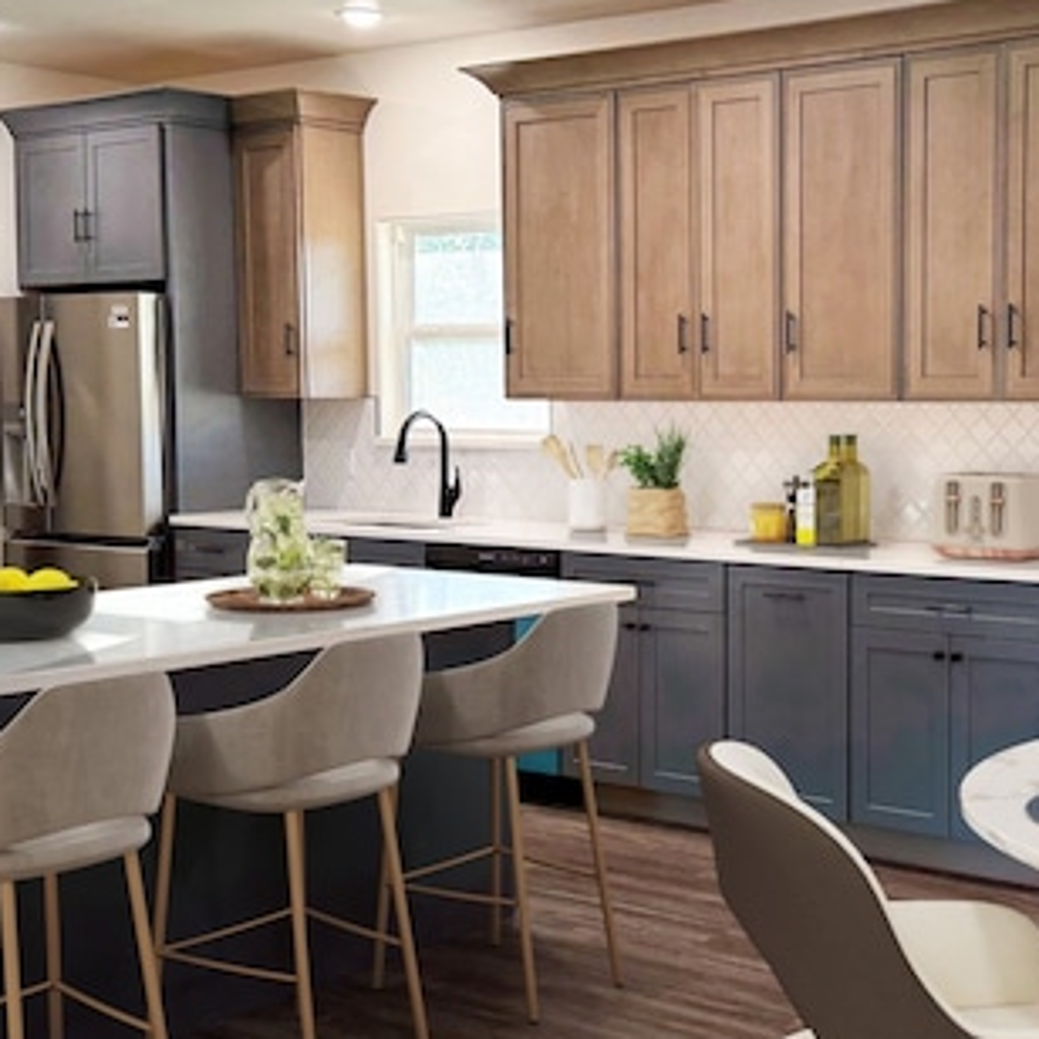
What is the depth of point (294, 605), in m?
4.242
